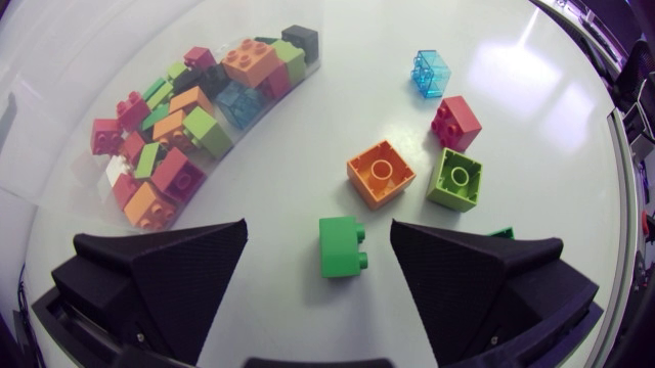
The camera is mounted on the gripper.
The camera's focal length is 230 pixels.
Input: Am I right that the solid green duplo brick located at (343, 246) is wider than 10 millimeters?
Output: yes
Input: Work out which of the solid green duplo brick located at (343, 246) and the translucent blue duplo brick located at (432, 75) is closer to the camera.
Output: Comparing how far the solid green duplo brick located at (343, 246) and the translucent blue duplo brick located at (432, 75) are from the camera, the nearer is the solid green duplo brick.
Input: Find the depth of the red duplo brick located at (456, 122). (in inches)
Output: The camera sees the red duplo brick located at (456, 122) at a depth of 5.4 inches.
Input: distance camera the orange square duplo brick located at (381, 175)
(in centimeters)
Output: The estimated depth of the orange square duplo brick located at (381, 175) from the camera is 14.7 centimeters.
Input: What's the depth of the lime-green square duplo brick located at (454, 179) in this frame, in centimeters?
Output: The range from the camera to the lime-green square duplo brick located at (454, 179) is 14.0 centimeters.
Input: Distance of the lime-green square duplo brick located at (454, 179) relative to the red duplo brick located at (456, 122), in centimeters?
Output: The distance from the red duplo brick located at (456, 122) to the lime-green square duplo brick located at (454, 179) is 4.0 centimeters.
